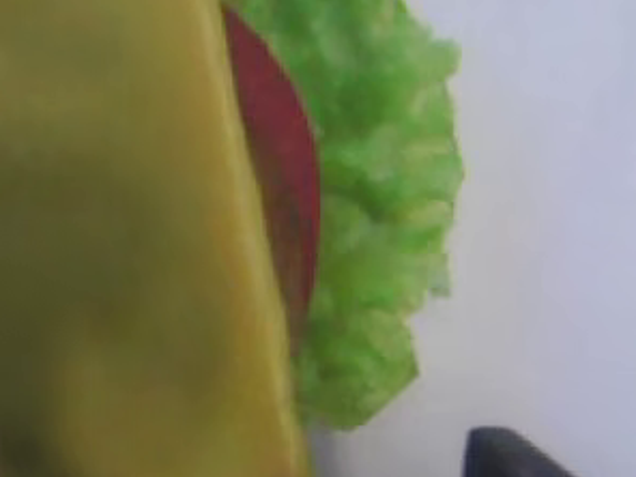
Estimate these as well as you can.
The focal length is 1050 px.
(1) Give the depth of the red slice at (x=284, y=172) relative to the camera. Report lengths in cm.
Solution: 13.7 cm
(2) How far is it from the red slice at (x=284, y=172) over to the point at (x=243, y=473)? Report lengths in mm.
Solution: 39 mm
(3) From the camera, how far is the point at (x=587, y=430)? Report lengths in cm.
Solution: 17.1 cm
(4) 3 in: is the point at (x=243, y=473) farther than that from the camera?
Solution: yes
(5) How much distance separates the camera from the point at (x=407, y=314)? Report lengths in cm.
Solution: 15.5 cm
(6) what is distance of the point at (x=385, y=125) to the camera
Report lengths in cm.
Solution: 15.3 cm
